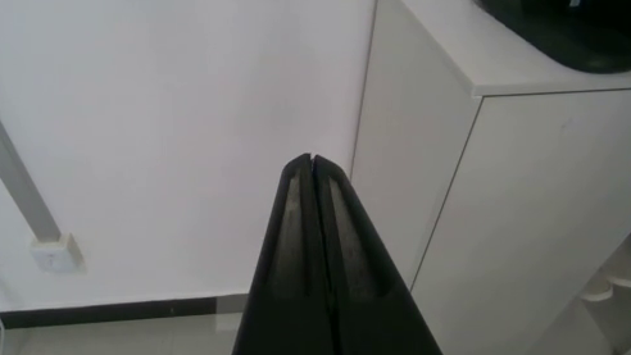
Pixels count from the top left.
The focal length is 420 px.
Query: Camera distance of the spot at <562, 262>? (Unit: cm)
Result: 52.8
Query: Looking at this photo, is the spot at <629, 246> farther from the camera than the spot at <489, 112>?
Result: yes
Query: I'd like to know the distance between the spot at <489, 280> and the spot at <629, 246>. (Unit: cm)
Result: 42.1
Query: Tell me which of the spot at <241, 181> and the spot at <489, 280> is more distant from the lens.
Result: spot at <241, 181>
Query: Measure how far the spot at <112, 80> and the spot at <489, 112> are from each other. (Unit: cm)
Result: 48.3
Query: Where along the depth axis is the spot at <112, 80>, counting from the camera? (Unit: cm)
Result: 56.4
